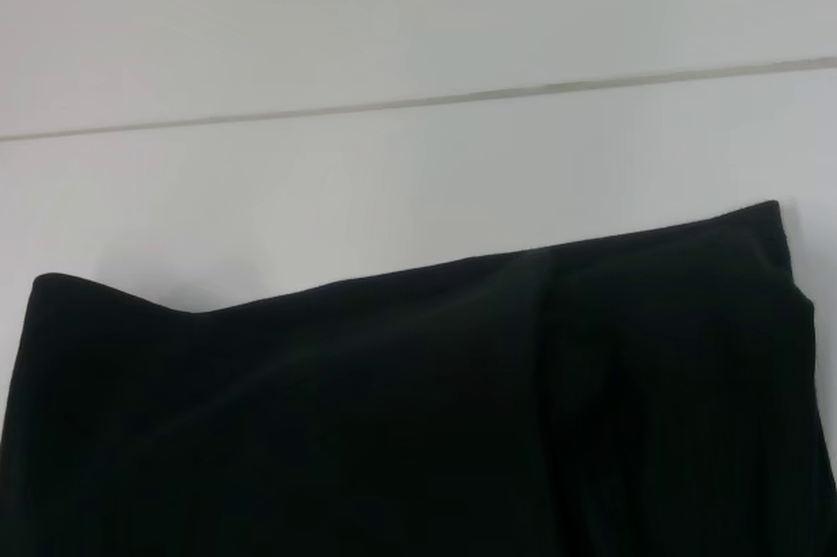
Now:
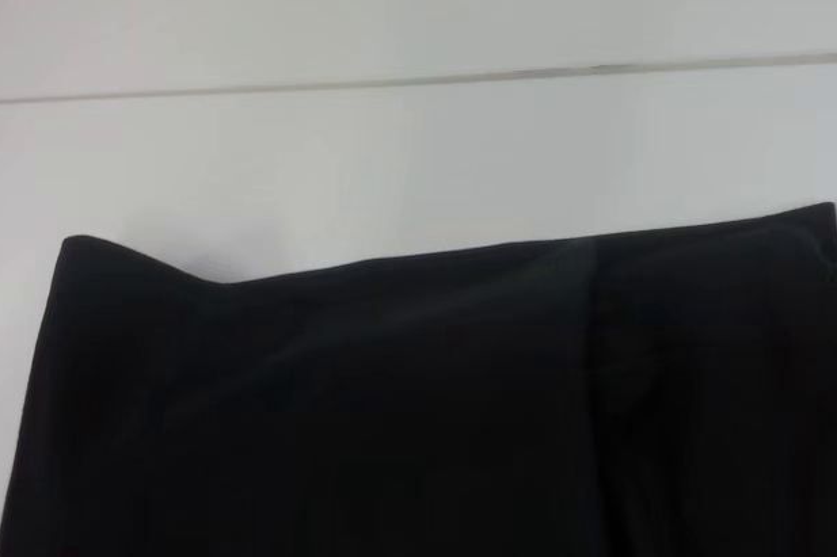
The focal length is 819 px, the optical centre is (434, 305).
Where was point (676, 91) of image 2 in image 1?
[625, 100]
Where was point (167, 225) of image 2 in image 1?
[145, 258]
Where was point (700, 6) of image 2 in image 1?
[646, 15]
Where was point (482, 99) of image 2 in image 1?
[441, 118]
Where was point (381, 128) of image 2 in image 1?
[346, 151]
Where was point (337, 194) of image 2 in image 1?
[305, 219]
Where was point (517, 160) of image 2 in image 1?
[475, 176]
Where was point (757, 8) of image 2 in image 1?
[701, 14]
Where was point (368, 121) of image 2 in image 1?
[333, 146]
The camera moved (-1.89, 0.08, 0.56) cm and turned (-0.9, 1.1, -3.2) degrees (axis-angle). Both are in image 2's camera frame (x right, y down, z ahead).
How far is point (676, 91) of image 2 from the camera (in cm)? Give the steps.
Match in image 1: (625, 100)
Lens distortion: small
Corrected for the turn = (625, 100) rotated by (0.9, -1.1, 3.2) degrees = (621, 98)
Parallax in x = 621 - 676 = -55 px
Pixels from centre = 621 - 434 = 187 px
Depth = (focal length × move right - pixels from centre × move ahead) / parallax = (819 × (-1.89) - 187 × 0.56) / (-55) = (-1547.91 - 104.72) / (-55) = -1652.63 / (-55) = 30.0 cm
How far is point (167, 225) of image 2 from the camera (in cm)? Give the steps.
Match in image 1: (145, 258)
Lens distortion: small
Corrected for the turn = (145, 258) rotated by (0.9, -1.1, 3.2) degrees = (130, 228)
Parallax in x = 130 - 167 = -37 px
Pixels from centre = 130 - 434 = -304 px
Depth = (focal length × move right - pixels from centre × move ahead) / parallax = (819 × (-1.89) - (-304) × 0.56) / (-37) = (-1547.91 - (-170.24)) / (-37) = -1377.67 / (-37) = 37.2 cm
